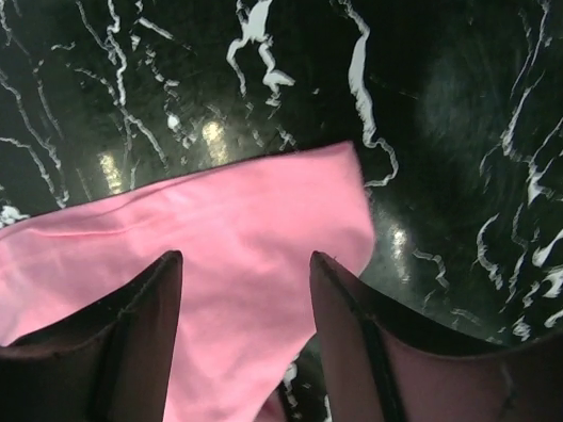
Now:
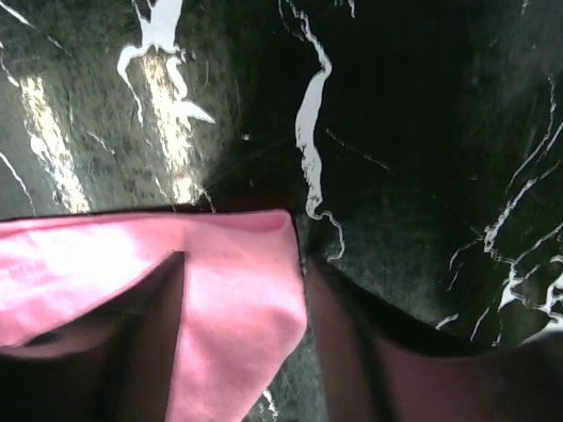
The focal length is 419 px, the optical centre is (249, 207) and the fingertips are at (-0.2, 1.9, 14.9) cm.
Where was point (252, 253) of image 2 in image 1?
[327, 178]
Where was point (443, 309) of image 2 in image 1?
[483, 212]
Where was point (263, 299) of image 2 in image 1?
[339, 217]
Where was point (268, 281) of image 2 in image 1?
[341, 200]
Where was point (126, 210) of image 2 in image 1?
[233, 161]
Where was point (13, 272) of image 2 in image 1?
[151, 223]
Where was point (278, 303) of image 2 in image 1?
[351, 218]
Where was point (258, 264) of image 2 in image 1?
[332, 186]
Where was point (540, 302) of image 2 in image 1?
[561, 193]
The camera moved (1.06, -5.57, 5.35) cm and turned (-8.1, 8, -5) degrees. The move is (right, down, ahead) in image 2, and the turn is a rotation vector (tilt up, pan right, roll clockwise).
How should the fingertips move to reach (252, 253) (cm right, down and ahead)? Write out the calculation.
Same point in image 1: (327, 178)
Lens distortion: small
With the camera's turn undone = (327, 178) rotated by (8.1, -8, 5) degrees = (273, 123)
Parallax in y = 123 - 253 = -130 px
Pixels from centre = 123 - 207 = -84 px
Depth = (focal length × move down - pixels from centre × move ahead) / parallax = (419 × (-5.57) - (-84) × 5.35) / (-130) = (-2333.83 - (-449.4)) / (-130) = -1884.43 / (-130) = 14.5 cm
Right of the camera = (x - centre x) × depth / focal length = (252 - 249) × 14.5 / 419 = 0.1 cm
Down from the camera = (y - centre y) × depth / focal length = (253 - 207) × 14.5 / 419 = 1.6 cm
From the fingertips = (right, down, depth) - fingertips = (0.1, 1.6, 14.5) - (-0.2, 1.9, 14.9) = (0.3, -0.3, -0.4) cm
Between the fingers? yes
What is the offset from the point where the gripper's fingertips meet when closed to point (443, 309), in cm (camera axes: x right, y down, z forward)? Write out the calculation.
Same point in image 1: (483, 212)
Lens distortion: small
With the camera's turn undone = (483, 212) rotated by (8.1, -8, 5) degrees = (414, 171)
Parallax in y = 171 - 309 = -138 px
Pixels from centre = 171 - 207 = -36 px
Depth = (focal length × move down - pixels from centre × move ahead) / parallax = (419 × (-5.57) - (-36) × 5.35) / (-138) = (-2333.83 - (-192.6)) / (-138) = -2141.23 / (-138) = 15.5 cm
Right of the camera = (x - centre x) × depth / focal length = (443 - 249) × 15.5 / 419 = 7.2 cm
Down from the camera = (y - centre y) × depth / focal length = (309 - 207) × 15.5 / 419 = 3.8 cm
From the fingertips = (right, down, depth) - fingertips = (7.2, 3.8, 15.5) - (-0.2, 1.9, 14.9) = (7.4, 1.9, 0.6) cm
Between the fingers? no
